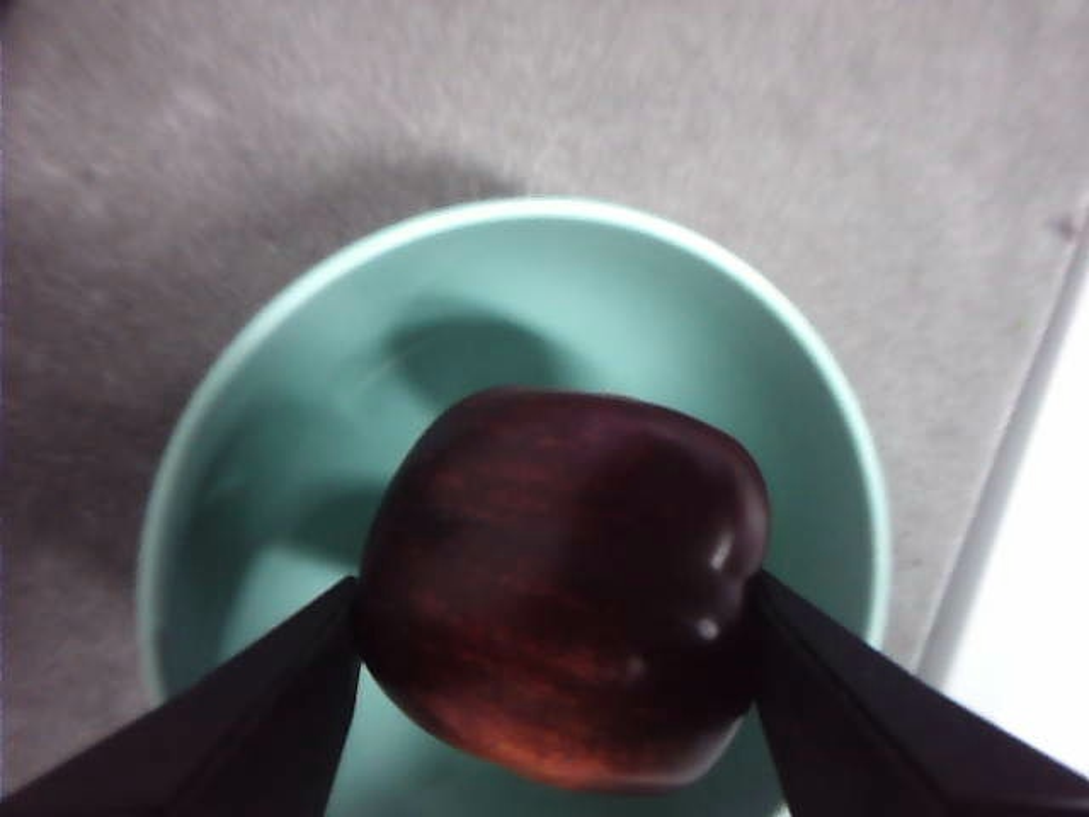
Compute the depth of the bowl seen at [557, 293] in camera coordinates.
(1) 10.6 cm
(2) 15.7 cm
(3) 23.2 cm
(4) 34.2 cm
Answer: 2
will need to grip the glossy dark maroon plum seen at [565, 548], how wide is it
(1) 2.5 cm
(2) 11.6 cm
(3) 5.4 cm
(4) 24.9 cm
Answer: 3
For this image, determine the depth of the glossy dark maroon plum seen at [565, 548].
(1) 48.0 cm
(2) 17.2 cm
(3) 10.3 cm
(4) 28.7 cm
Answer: 3
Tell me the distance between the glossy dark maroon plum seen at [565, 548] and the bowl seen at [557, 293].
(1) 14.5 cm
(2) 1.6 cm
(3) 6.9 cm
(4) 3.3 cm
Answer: 3
